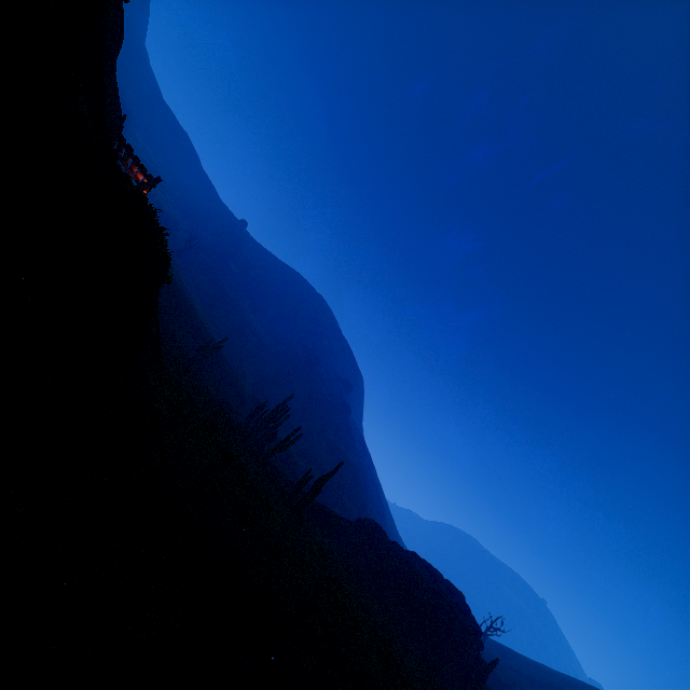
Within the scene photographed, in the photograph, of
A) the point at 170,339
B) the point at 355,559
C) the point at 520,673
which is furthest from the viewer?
the point at 520,673

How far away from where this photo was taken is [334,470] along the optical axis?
20.6 metres

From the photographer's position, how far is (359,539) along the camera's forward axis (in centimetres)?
2906

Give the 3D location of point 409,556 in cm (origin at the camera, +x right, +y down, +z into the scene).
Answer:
(529, 1748, 2847)

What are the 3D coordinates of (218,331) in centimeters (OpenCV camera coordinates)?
(-2288, -243, 6231)

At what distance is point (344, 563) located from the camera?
2245 centimetres

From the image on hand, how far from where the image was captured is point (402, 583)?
24.4m

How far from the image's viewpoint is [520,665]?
62.5 m

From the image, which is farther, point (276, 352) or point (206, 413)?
point (276, 352)

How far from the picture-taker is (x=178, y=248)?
239ft

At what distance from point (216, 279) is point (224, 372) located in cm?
3744

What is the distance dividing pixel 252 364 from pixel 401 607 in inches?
1975

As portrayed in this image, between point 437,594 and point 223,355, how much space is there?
40.5 m

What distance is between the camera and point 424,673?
1656 centimetres

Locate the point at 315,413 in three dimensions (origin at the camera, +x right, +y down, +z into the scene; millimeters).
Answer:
(-5989, 13829, 69688)

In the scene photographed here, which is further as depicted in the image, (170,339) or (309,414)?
(309,414)

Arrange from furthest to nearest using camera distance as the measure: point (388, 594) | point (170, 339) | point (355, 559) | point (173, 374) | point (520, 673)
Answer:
point (520, 673) → point (170, 339) → point (355, 559) → point (388, 594) → point (173, 374)

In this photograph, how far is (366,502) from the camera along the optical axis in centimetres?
6588

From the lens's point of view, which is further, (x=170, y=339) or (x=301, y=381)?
(x=301, y=381)

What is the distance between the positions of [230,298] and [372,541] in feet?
194

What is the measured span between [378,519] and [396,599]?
51.8m

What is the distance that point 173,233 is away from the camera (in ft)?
246

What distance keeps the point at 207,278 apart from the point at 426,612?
6809 cm
